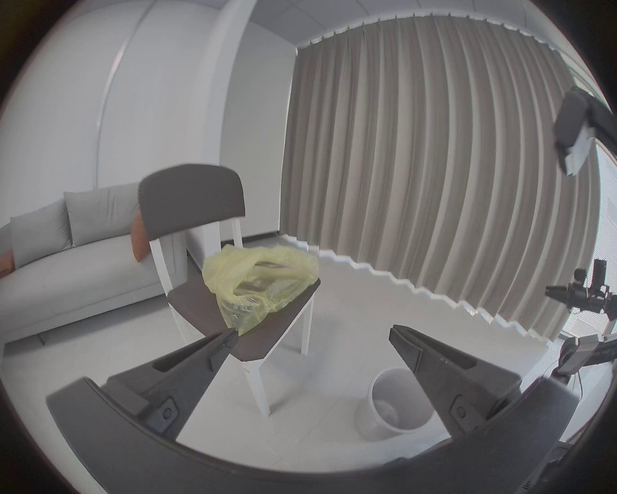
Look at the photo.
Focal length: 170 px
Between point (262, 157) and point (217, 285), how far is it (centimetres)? 198.7 centimetres
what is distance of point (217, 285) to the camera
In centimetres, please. 35.6 centimetres
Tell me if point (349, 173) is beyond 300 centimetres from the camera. no
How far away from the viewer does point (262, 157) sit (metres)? 1.886 metres
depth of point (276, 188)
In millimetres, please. 2195 millimetres
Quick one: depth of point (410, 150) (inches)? 46.8 inches
